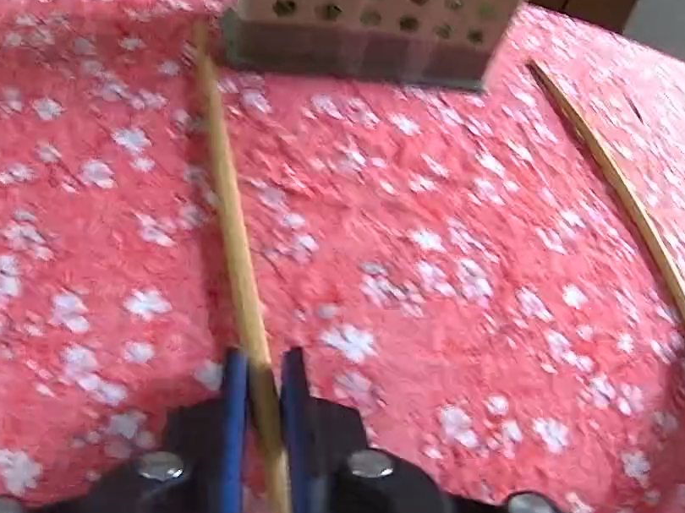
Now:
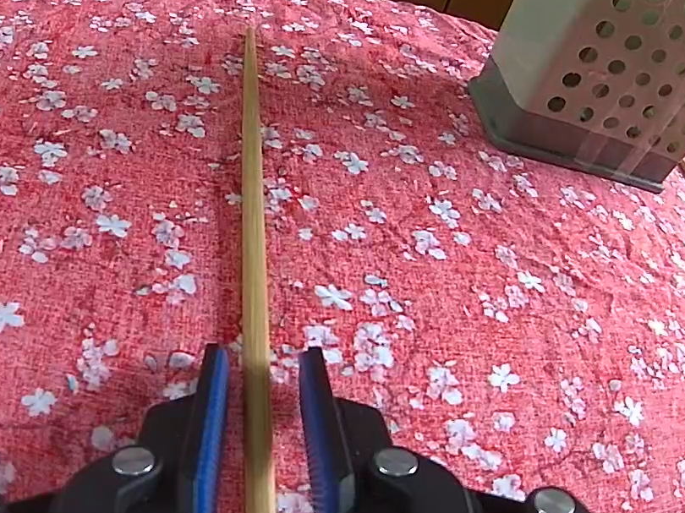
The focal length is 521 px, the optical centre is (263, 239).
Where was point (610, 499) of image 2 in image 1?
hidden
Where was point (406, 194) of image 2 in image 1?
[90, 130]
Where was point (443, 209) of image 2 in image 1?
[130, 137]
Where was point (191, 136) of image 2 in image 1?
out of view
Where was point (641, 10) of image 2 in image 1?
out of view
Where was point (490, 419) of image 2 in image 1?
[114, 349]
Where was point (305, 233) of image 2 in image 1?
out of view
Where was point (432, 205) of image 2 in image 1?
[118, 136]
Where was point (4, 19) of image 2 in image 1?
out of view
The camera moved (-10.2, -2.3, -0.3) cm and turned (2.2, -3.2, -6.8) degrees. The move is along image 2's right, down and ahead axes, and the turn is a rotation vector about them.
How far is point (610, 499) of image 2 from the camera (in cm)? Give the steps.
Match in image 1: hidden, so can't triangulate
Depth ≈ 12.1 cm
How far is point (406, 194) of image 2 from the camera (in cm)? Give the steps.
Match in image 1: (90, 130)
Lens distortion: too large to triangulate
Depth ≈ 18.9 cm
